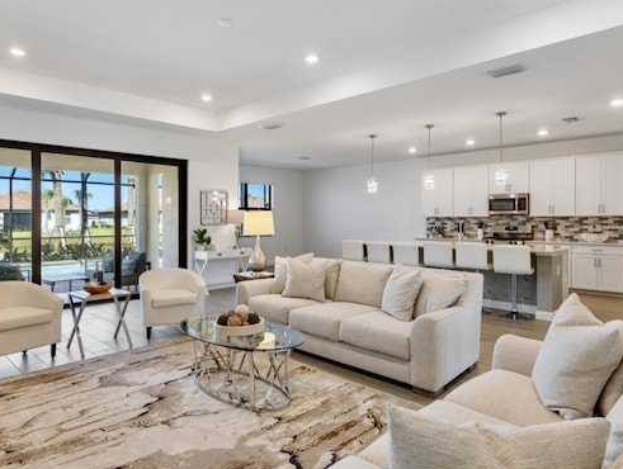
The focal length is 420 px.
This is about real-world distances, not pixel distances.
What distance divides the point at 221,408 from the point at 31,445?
1.09m

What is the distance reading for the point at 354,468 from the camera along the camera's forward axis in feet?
4.75

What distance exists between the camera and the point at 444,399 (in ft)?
6.71

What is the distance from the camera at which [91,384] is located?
124 inches

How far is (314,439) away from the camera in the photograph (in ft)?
8.15

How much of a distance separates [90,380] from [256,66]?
11.2 ft

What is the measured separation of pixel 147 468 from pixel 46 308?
2.23 meters

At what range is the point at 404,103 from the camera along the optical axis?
5004mm

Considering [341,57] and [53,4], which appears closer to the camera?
[53,4]

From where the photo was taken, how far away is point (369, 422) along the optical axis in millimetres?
2685

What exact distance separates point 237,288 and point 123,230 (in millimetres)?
2799

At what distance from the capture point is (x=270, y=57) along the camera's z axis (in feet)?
13.9

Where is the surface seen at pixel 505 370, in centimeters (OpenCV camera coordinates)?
(108, 76, 243)

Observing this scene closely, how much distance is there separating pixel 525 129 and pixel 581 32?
3.75 metres

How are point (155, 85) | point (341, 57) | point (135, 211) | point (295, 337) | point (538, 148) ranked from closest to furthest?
point (295, 337) → point (341, 57) → point (155, 85) → point (135, 211) → point (538, 148)

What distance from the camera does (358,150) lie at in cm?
851

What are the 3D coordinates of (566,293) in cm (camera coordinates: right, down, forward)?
(352, 81, 602)

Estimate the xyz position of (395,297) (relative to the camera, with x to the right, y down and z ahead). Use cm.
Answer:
(70, 53, 360)

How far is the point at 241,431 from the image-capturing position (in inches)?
99.5

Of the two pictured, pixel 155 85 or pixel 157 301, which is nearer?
pixel 157 301

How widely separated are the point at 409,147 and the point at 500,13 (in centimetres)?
495

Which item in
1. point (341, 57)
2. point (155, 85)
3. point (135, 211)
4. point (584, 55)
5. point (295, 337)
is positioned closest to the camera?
point (295, 337)

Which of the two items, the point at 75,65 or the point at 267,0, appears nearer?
the point at 267,0
